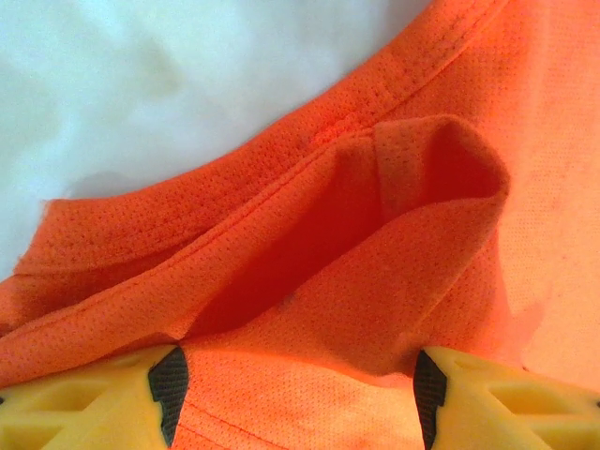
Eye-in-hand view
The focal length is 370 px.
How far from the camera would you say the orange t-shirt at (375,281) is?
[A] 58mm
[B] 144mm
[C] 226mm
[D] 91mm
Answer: [D] 91mm
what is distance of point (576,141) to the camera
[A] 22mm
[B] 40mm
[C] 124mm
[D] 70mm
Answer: [C] 124mm
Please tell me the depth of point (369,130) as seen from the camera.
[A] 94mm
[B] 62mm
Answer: [A] 94mm
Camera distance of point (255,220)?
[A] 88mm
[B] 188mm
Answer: [A] 88mm
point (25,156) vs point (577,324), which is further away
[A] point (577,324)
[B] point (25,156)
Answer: [A] point (577,324)
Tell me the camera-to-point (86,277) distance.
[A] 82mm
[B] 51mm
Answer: [A] 82mm
